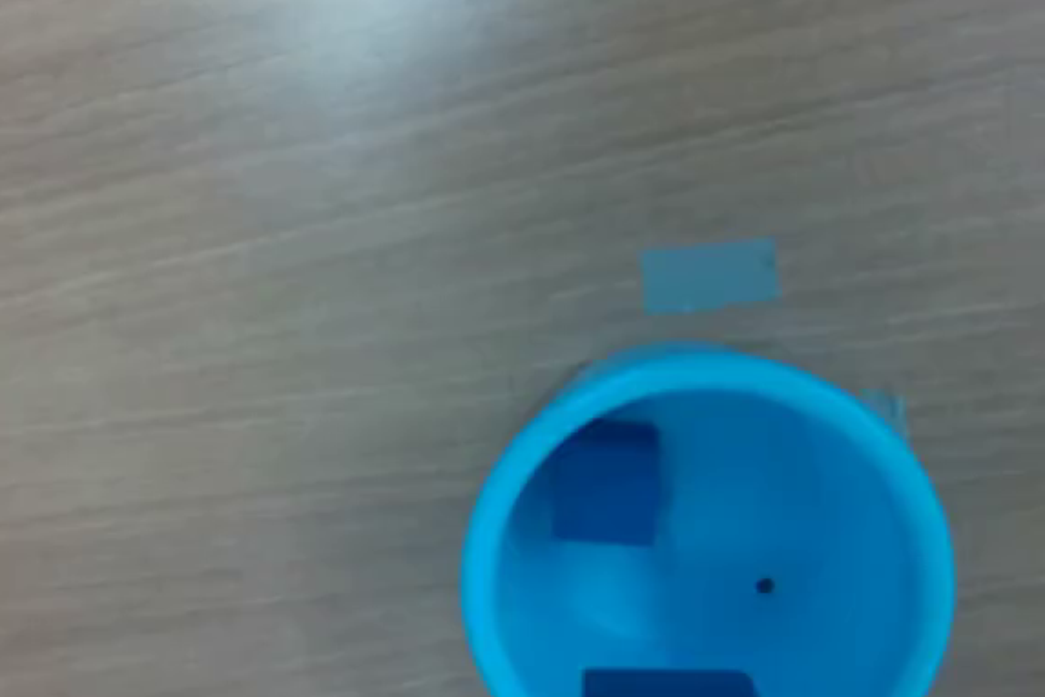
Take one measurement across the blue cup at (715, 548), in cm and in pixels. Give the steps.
Physical size ≈ 9.7 cm
Edges: (467, 535), (952, 562)
Size in pixels = √((952 − 467)² + (562 − 535)²) = 486 px
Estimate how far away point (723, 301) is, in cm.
29.0
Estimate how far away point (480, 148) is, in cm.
28.8
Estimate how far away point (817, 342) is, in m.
0.290
